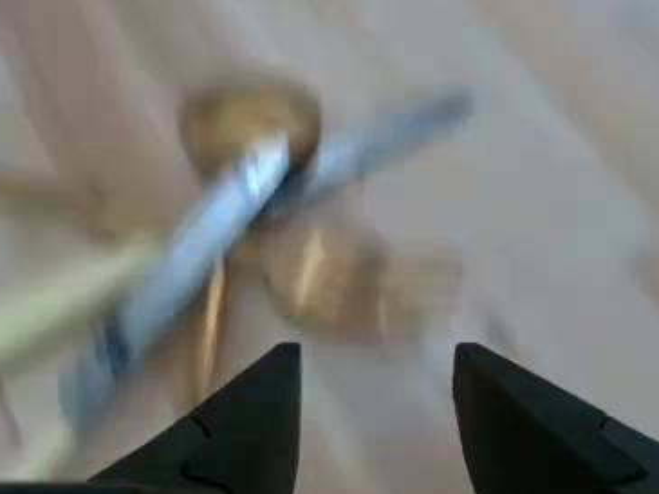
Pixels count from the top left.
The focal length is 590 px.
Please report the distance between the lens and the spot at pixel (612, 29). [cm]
The camera is separated from the spot at pixel (612, 29) by 23.3 centimetres.

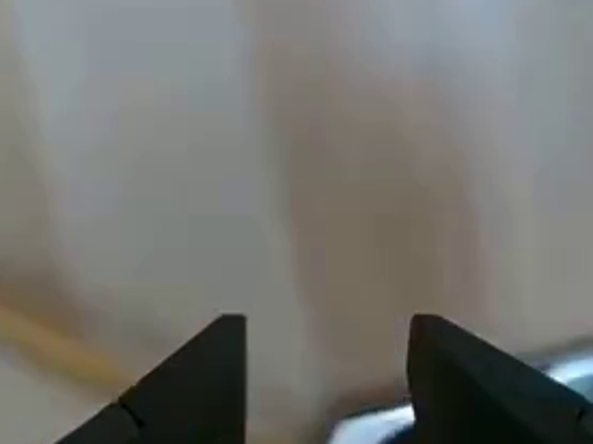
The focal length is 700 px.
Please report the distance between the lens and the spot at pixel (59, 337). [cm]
The camera is separated from the spot at pixel (59, 337) by 13.7 centimetres.

